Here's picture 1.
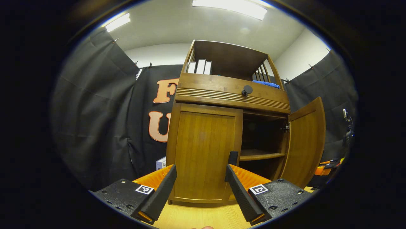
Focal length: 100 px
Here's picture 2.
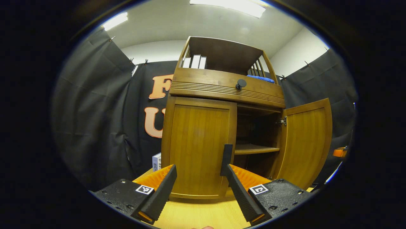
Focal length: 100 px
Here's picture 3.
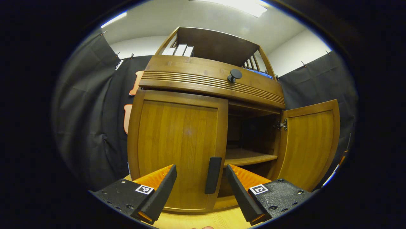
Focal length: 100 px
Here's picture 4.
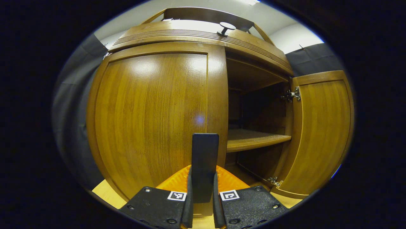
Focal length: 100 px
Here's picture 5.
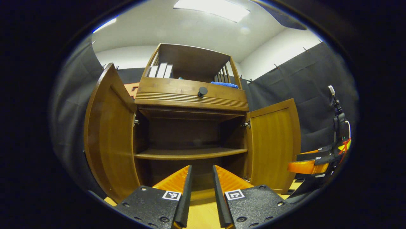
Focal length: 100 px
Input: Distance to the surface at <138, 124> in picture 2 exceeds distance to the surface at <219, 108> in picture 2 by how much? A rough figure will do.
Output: It's 508 mm deeper.
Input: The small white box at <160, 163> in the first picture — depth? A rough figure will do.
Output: The depth is 502 mm.
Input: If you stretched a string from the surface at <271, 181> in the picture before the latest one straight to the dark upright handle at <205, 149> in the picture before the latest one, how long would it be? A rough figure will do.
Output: My estimate is 395 mm.
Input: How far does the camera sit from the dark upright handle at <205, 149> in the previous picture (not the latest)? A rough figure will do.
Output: It's 123 mm away.
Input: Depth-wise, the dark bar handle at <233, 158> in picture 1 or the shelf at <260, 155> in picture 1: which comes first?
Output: Should be the dark bar handle.
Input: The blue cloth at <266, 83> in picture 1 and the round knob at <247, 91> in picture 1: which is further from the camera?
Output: It would be the blue cloth.
